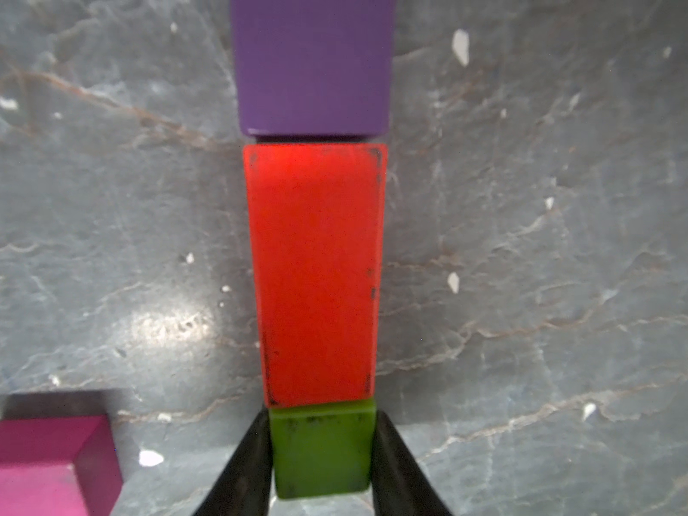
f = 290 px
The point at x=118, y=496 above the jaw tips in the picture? No.
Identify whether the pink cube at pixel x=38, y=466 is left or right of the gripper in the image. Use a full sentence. In this image, the pink cube at pixel x=38, y=466 sits on the gripper's left.
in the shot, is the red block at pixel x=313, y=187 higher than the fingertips Yes.
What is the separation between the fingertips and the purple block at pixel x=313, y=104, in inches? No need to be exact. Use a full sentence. The gap from the gripper tips to the purple block at pixel x=313, y=104 is around 3 in.
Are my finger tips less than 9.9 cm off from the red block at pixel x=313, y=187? Yes.
